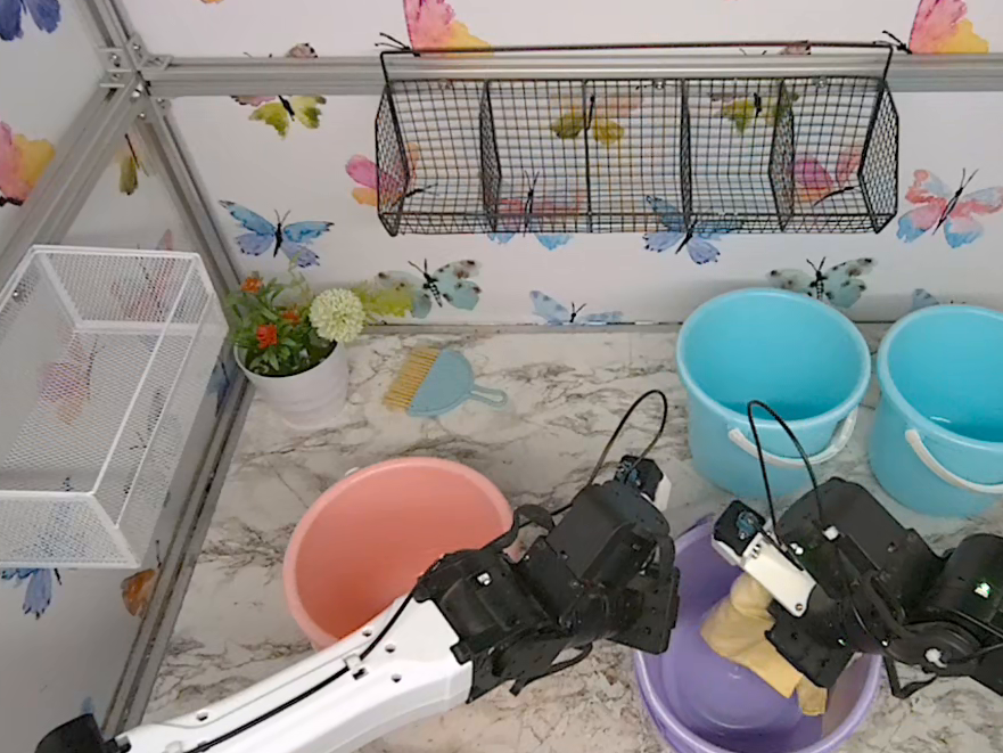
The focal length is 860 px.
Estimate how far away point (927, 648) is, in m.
0.509
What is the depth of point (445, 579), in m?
0.537
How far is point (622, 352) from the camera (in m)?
1.216
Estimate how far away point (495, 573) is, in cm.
54.8
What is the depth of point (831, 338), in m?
0.970
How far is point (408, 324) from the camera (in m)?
1.272
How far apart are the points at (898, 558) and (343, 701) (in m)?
0.348
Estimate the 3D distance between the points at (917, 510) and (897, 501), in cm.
2.6
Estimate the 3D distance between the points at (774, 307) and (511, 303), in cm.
42.1
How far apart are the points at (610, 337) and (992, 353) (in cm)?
51.0
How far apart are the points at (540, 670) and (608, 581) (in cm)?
7.2
